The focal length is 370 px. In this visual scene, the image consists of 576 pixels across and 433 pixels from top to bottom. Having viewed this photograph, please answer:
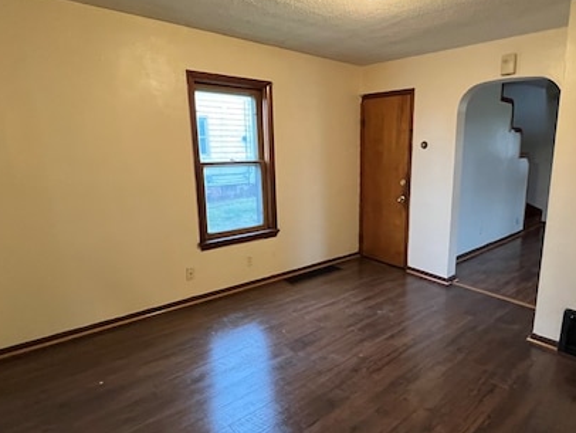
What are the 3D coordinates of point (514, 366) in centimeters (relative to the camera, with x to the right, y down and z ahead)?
(153, 102, 230)

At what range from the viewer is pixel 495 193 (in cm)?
482

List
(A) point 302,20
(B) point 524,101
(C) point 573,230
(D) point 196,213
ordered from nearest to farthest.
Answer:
(C) point 573,230 → (A) point 302,20 → (D) point 196,213 → (B) point 524,101

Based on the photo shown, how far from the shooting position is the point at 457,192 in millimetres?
3619

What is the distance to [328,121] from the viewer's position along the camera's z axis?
422 cm

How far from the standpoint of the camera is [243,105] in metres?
3.76

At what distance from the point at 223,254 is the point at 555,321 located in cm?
288

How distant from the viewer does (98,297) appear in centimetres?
318

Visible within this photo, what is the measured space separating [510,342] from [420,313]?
0.76 meters

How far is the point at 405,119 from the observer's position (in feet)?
13.0

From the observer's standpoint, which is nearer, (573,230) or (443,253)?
(573,230)

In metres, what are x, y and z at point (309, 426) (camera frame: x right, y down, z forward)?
(0.13, 1.11, 1.96)

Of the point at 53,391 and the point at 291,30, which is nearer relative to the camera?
the point at 53,391

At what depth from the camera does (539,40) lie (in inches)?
108

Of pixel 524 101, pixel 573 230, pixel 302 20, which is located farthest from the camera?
pixel 524 101

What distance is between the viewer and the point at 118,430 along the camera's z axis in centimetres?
209

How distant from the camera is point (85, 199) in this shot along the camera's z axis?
119 inches

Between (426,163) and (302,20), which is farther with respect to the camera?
(426,163)

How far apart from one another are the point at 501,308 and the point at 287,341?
6.43 feet

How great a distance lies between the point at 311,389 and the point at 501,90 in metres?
4.26

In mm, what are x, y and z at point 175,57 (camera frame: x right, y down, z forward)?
(-879, -1288, 3209)

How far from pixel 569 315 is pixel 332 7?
2688 mm

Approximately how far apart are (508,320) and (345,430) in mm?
1885
